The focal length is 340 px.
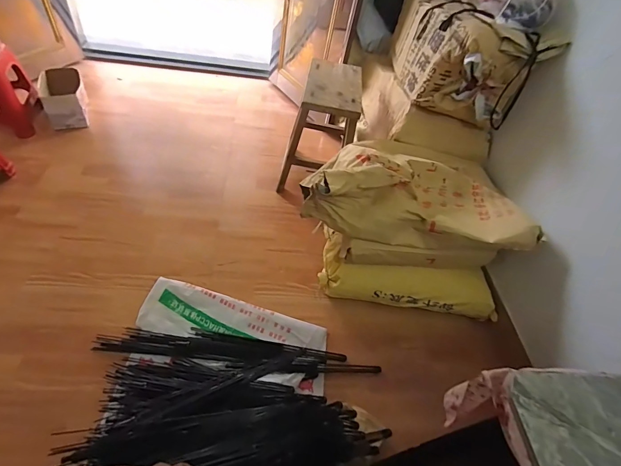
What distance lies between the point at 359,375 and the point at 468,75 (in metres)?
1.131

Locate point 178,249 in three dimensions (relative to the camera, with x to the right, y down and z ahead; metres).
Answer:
(-0.565, 0.070, 1.425)

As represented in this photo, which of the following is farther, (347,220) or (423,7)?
(423,7)

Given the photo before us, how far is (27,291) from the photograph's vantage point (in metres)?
1.206

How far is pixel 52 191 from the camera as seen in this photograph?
1460 millimetres

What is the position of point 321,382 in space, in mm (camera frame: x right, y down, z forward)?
(33, 503, 1174)

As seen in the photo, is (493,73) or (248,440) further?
(493,73)

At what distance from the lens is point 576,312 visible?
3.853 feet

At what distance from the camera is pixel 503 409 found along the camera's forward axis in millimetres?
455

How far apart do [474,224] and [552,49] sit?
646mm

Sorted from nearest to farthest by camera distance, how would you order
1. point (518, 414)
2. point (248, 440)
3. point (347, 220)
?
point (518, 414), point (248, 440), point (347, 220)

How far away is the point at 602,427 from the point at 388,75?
5.060 ft

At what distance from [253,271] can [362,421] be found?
68.5 cm

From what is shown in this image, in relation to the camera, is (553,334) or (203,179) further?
(203,179)

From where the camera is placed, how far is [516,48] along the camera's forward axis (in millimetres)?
1179

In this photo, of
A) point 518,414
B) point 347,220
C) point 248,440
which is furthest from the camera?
point 347,220

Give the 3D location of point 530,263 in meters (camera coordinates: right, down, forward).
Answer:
(0.792, 0.110, 1.293)

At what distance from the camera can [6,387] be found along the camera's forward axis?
1.024m

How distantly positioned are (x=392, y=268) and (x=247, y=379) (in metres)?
0.639

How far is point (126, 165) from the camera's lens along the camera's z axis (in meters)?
1.642

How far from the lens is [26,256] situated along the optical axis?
128.8 cm

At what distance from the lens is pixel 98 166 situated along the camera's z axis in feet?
5.230

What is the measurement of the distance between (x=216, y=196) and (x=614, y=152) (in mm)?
1560
